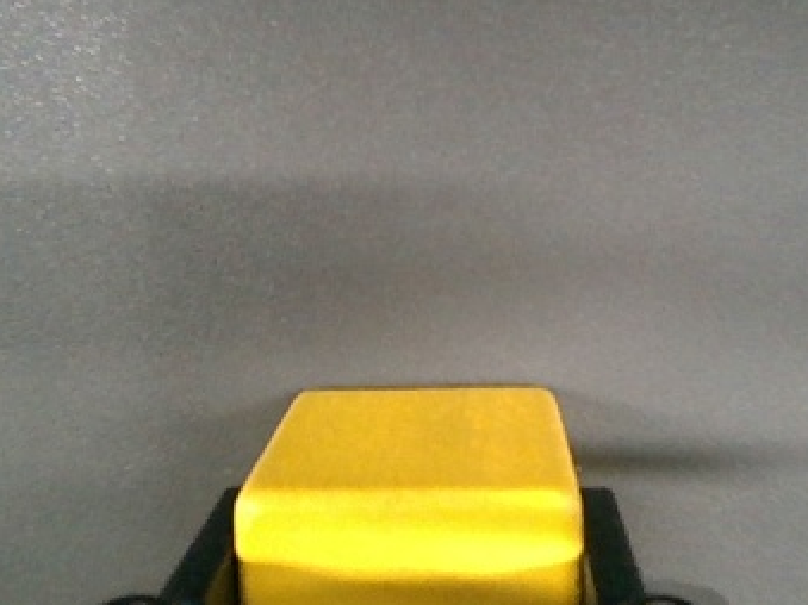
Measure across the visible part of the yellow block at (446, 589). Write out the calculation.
True size ≈ 4.7 cm
Endpoints: (241, 589), (580, 589)
Size in the image = 580 - 241 = 339 px
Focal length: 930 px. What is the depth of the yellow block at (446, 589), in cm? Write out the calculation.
Distance = focal length * true size / size in the image = 930 * 4.7 / 339 = 12.9 cm
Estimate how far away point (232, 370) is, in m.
0.175
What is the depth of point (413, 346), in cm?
17.5
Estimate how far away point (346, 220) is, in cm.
17.2
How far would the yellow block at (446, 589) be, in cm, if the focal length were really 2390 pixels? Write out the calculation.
Distance = focal length * true size / size in the image = 2390 * 4.7 / 339 = 33.1 cm
